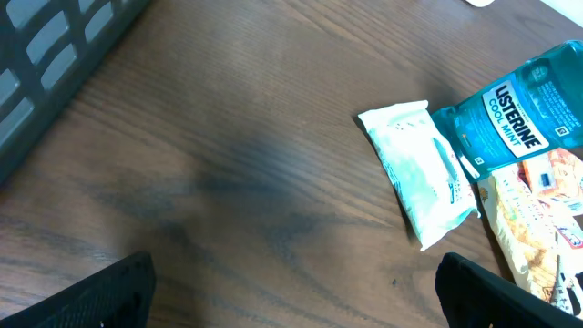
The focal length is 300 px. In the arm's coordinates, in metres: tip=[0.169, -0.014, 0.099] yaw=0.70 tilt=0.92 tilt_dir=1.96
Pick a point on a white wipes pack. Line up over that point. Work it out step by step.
White wipes pack: pixel (417, 158)
Spot straight below the gripper: (229, 278)
Gap right in the picture ≈ 0.138 m
Gap up in the picture ≈ 0.093 m
Picture right, in the arm's axes = (cos(yaw), sin(yaw)) = (cos(0.70), sin(0.70)) = (0.765, 0.644)
Picture up, in the arm's axes = (-sin(yaw), cos(yaw)) = (-0.644, 0.765)
Move = gap right · picture right + gap up · picture up = 0.138 · (0.765, 0.644) + 0.093 · (-0.644, 0.765) = (0.046, 0.160) m
Target = tip + move = (0.169, -0.014) + (0.046, 0.160) = (0.215, 0.146) m
Length of the move = √(0.046² + 0.160²) = 0.166 m
Lined up already (within 0.02 m)? 0.166 ≥ 0.02, so no
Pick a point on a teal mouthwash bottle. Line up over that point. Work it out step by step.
Teal mouthwash bottle: pixel (516, 121)
Spot straight below the gripper: (229, 278)
Gap right in the picture ≈ 0.194 m
Gap up in the picture ≈ 0.112 m
Picture right, in the arm's axes = (cos(yaw), sin(yaw)) = (cos(0.70), sin(0.70)) = (0.765, 0.644)
Picture up, in the arm's axes = (-sin(yaw), cos(yaw)) = (-0.644, 0.765)
Move = gap right · picture right + gap up · picture up = 0.194 · (0.765, 0.644) + 0.112 · (-0.644, 0.765) = (0.076, 0.211) m
Target = tip + move = (0.169, -0.014) + (0.076, 0.211) = (0.245, 0.197) m
Length of the move = √(0.076² + 0.211²) = 0.224 m
Lined up already (within 0.02 m)? 0.224 ≥ 0.02, so no
